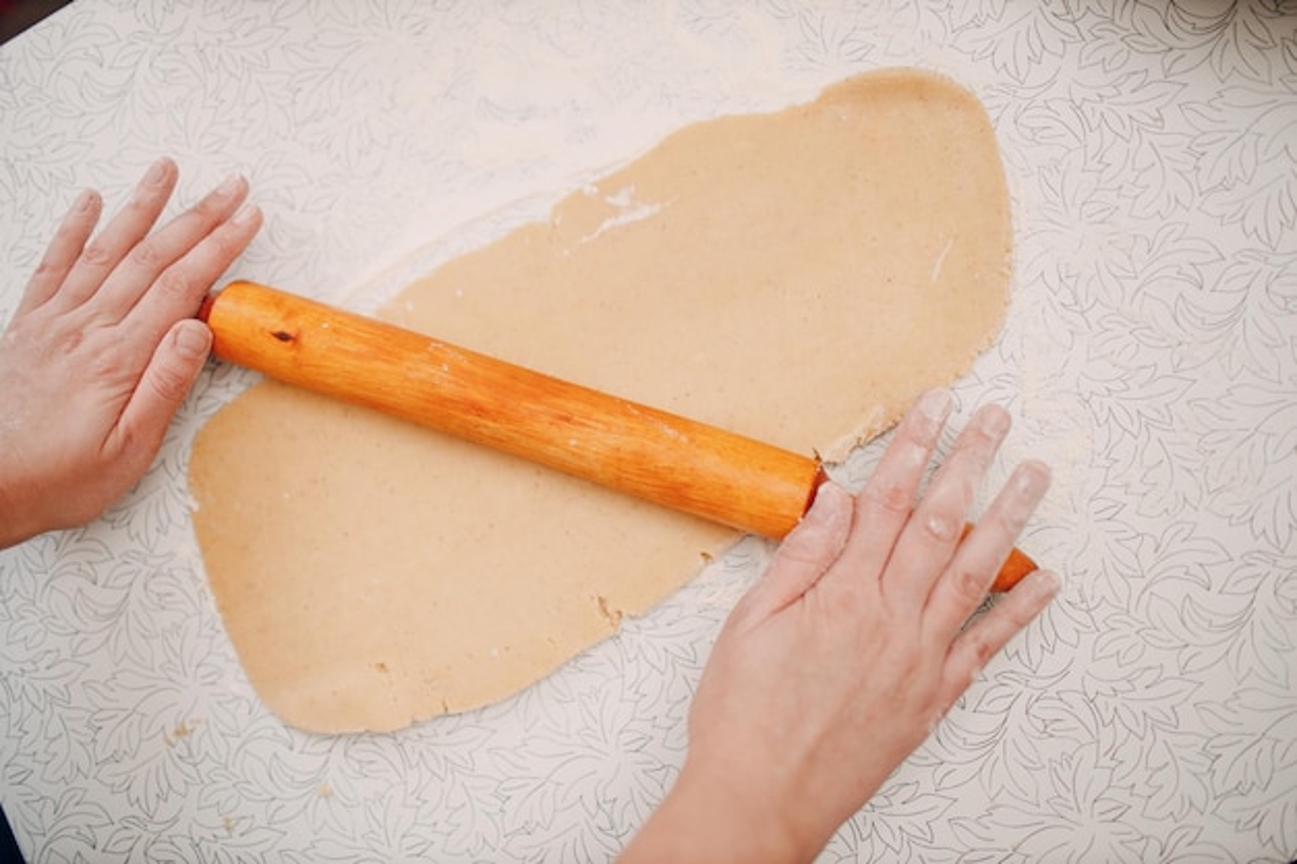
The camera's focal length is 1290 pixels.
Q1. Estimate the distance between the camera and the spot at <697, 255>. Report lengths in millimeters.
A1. 567 mm

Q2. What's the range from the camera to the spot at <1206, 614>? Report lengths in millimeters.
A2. 546 mm

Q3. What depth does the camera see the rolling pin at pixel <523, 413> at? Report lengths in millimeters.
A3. 536 mm

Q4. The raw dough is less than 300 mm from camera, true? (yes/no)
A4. no

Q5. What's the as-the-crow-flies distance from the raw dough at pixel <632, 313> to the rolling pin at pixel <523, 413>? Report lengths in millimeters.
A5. 69 mm

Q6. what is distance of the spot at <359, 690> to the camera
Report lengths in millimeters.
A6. 567 mm

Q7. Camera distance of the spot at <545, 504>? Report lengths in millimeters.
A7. 563 mm

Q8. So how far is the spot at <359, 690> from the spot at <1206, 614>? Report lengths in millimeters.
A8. 365 mm

